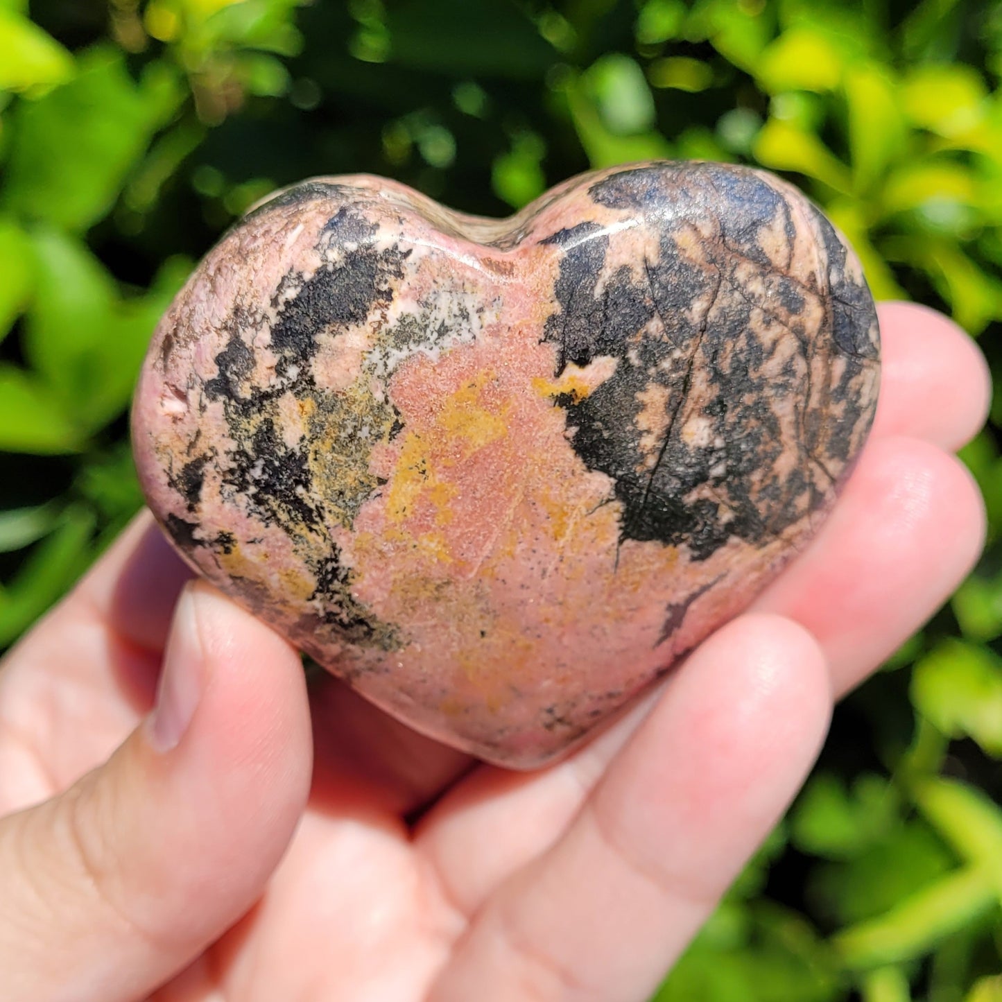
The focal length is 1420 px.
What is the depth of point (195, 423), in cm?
12.7
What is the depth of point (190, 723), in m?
0.12
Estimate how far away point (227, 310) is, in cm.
12.5
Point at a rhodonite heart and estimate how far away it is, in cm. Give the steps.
Pixel: (509, 433)
Endpoints: (148, 493), (875, 373)
Apparent size = √((875 − 148)² + (493 − 373)²) = 737 px
Physical size ≈ 6.8 cm
Distance = focal length × physical size ÷ apparent size = 1420 × 6.8 ÷ 737 = 13.1 cm
